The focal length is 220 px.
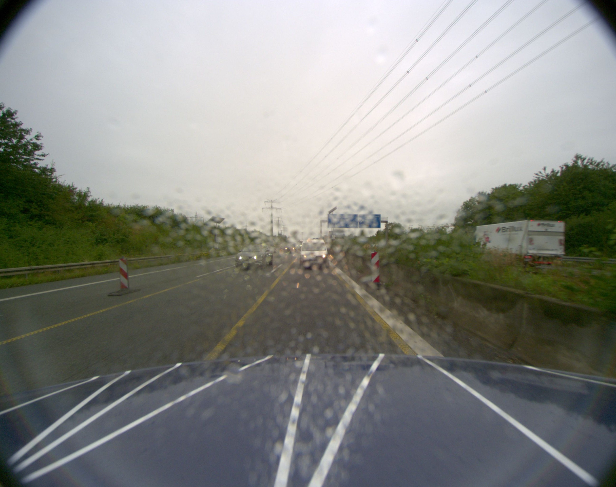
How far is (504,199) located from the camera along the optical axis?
115 ft

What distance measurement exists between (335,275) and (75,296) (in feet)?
32.9

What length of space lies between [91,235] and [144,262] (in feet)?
24.3

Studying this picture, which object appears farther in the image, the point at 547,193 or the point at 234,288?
the point at 547,193

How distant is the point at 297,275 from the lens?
37.2 feet

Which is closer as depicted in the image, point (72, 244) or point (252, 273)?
point (252, 273)

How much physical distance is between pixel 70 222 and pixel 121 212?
33.0 ft

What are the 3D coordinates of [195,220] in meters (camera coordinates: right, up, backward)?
(-24.54, 5.55, -46.55)

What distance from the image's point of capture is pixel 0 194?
48.4ft

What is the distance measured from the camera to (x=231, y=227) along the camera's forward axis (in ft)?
225

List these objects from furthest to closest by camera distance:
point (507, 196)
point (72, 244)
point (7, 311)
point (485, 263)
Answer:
point (507, 196), point (72, 244), point (7, 311), point (485, 263)

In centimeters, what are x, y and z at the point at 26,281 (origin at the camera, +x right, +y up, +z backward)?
(-1298, -164, -992)

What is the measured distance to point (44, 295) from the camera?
7.87m

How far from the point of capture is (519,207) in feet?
102

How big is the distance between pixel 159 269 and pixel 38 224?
923 centimetres

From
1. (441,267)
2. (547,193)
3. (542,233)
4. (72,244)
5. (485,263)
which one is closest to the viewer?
(485,263)

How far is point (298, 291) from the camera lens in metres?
7.48

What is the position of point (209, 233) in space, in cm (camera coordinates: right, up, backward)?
(-2069, 256, -4488)

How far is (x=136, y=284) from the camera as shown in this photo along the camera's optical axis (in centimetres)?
965

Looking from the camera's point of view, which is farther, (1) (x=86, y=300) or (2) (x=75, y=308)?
(1) (x=86, y=300)

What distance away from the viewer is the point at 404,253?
5747 millimetres

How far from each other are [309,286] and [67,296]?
28.5 feet

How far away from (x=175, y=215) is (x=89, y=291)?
102 feet
